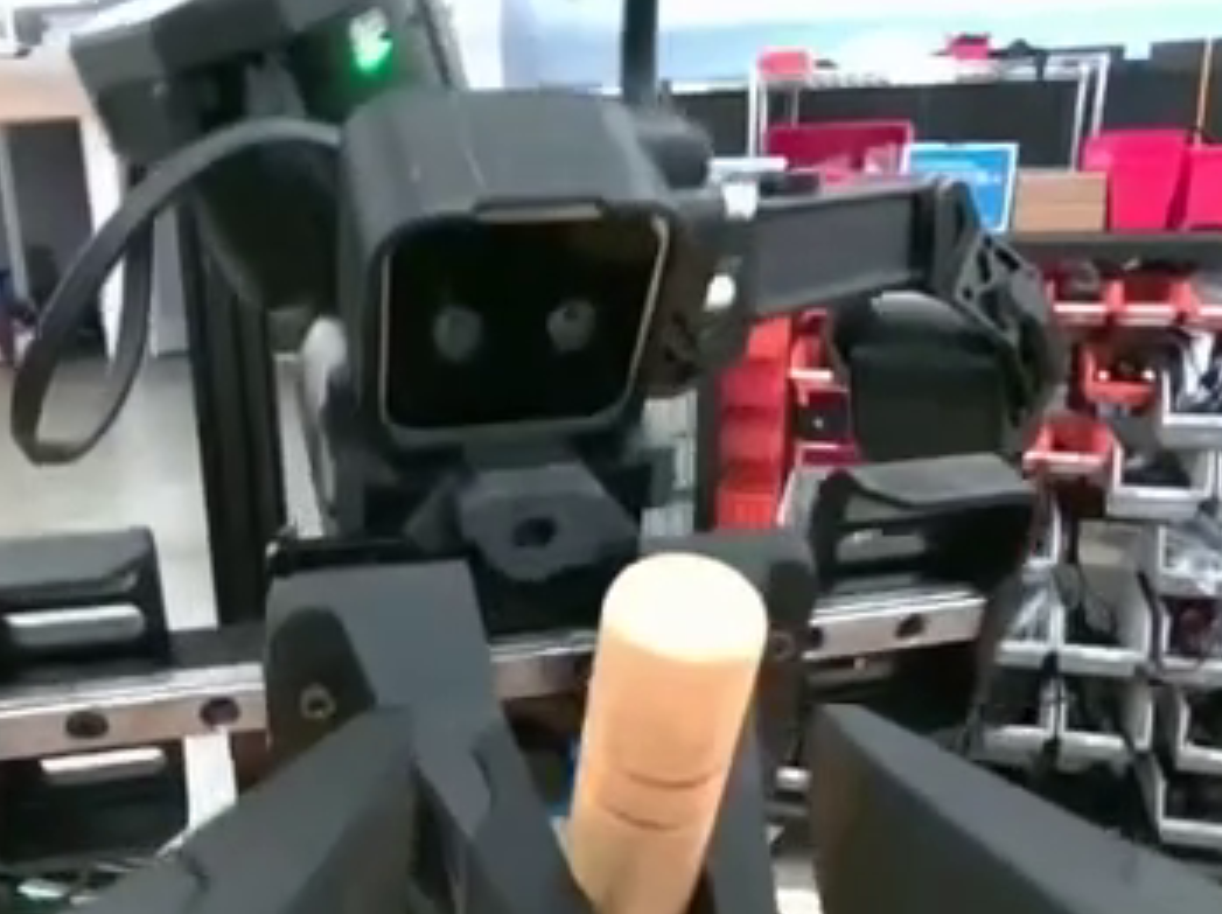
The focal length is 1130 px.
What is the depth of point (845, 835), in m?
0.096
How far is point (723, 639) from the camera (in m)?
0.111
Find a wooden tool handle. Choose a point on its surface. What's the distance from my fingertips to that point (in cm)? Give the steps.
Where the fingertips would meet: pixel (604, 749), depth ≈ 10.9 cm
Wooden tool handle: pixel (681, 614), depth ≈ 11.3 cm
Ahead = object depth - fingertip depth = 11.3 - 10.9 = 0.4 cm
Right of the fingertips ≈ 0.8 cm
Down from the fingertips ≈ -1.3 cm
Total distance = sqrt(ahead^2 + right^2 + down^2) = sqrt(0.4^2 + 0.8^2 + (-1.3)^2) = 1.6 cm
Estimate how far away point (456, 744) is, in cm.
15.3
